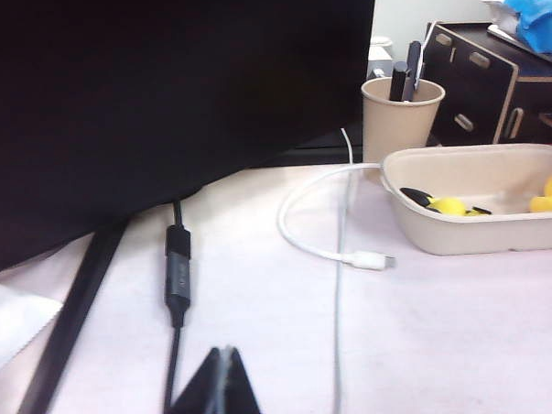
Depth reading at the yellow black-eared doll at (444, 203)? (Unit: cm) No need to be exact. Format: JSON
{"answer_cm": 34}
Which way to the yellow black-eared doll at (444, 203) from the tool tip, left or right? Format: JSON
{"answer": "right"}
